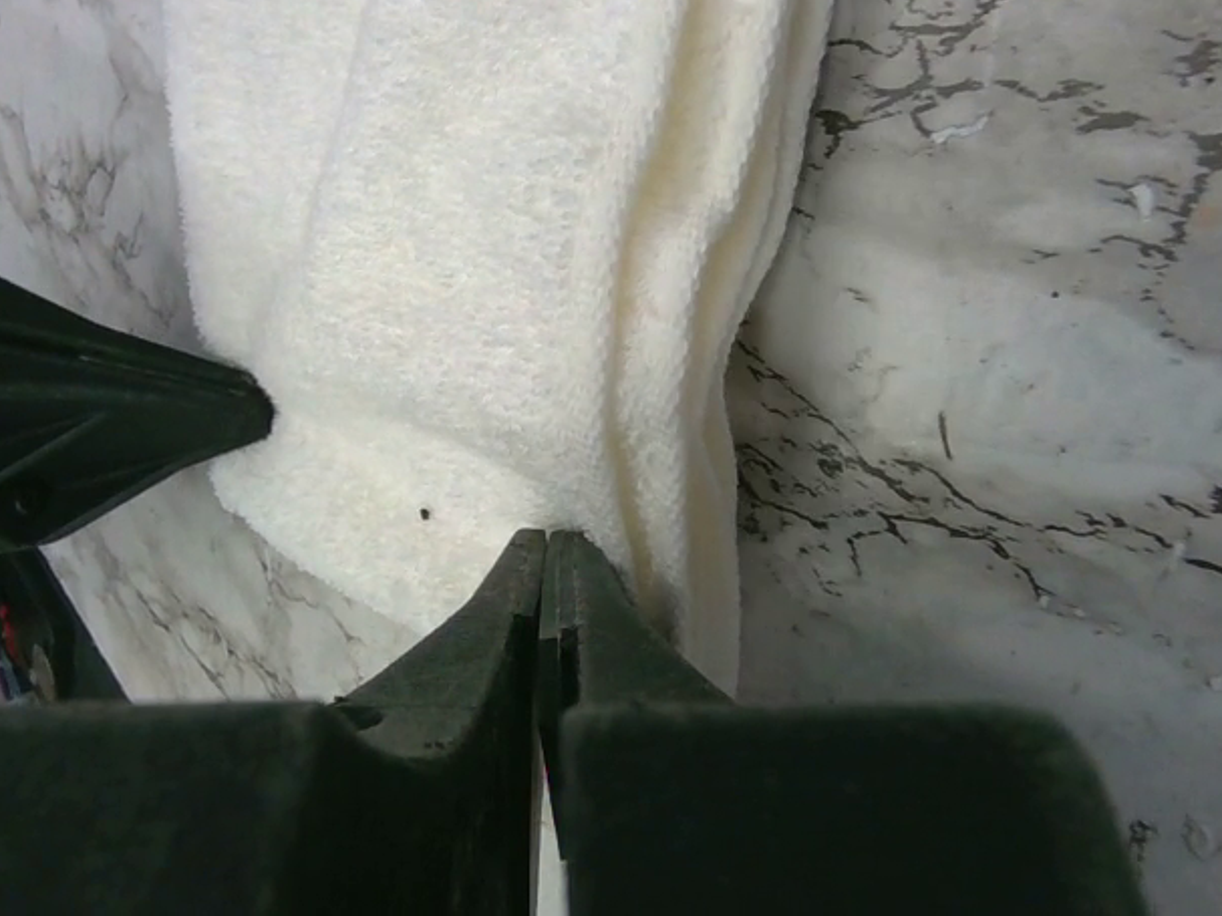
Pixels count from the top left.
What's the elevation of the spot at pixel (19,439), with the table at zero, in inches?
2.1 in
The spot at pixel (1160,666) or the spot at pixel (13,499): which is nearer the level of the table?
the spot at pixel (1160,666)
